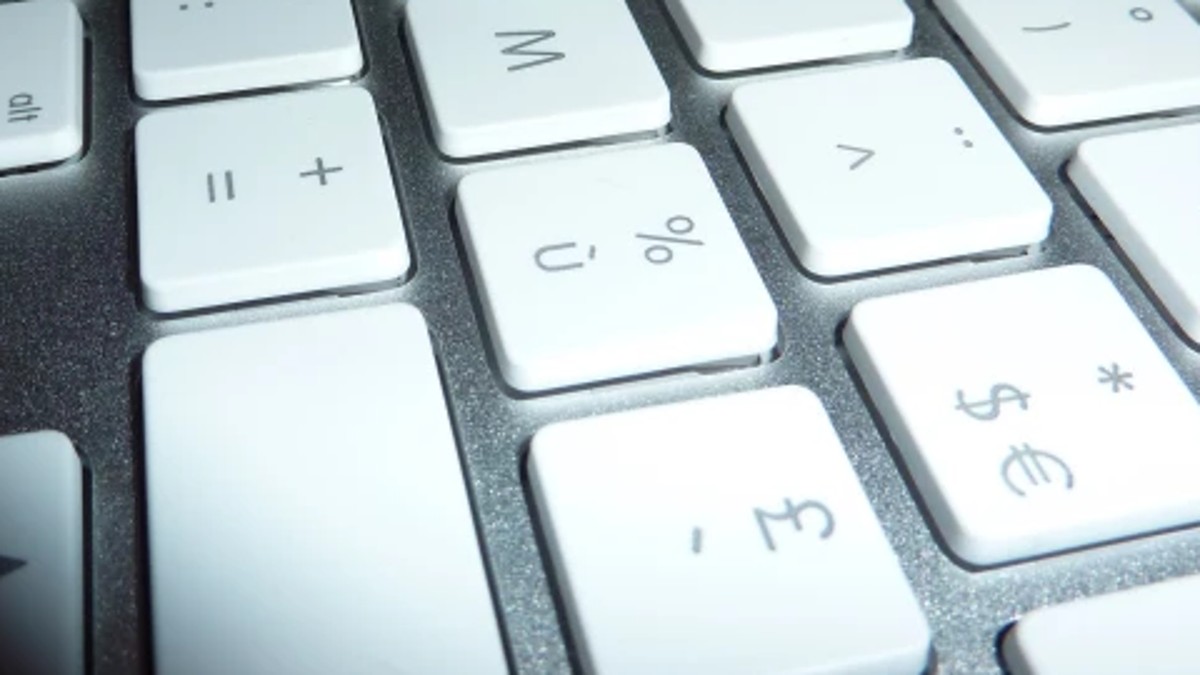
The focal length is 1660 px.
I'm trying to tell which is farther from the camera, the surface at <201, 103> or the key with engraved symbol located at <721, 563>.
The surface at <201, 103> is further away.
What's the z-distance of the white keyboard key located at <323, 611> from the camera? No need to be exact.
The white keyboard key located at <323, 611> sits about 74 millimetres away.
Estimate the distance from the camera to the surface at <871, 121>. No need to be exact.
97 millimetres or so.
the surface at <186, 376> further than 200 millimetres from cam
no
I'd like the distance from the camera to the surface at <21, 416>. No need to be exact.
82 millimetres, roughly.
